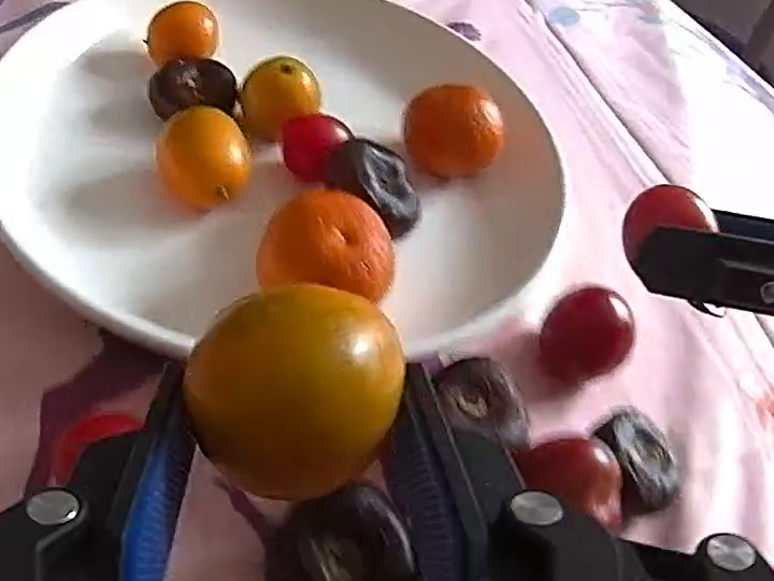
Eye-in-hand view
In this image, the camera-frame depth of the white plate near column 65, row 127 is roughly 0.282 meters.
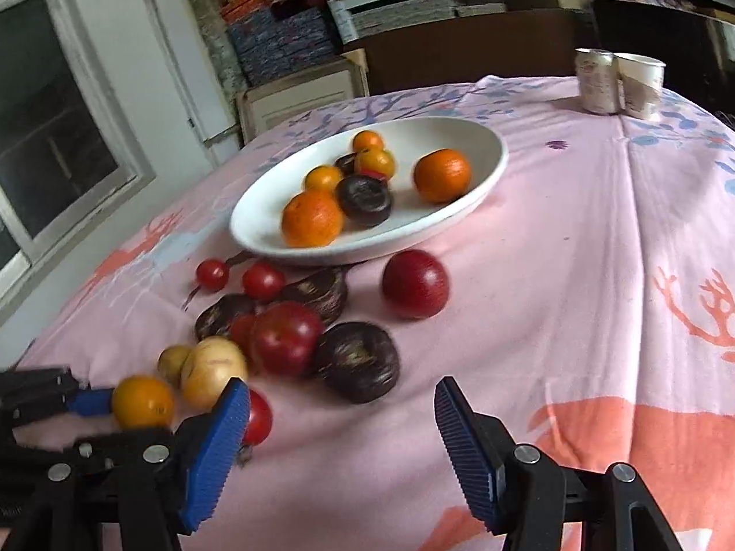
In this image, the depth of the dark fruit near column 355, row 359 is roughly 0.165 meters.
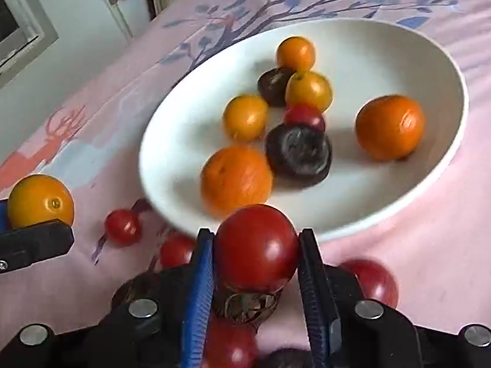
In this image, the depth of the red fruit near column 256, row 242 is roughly 0.110 meters.
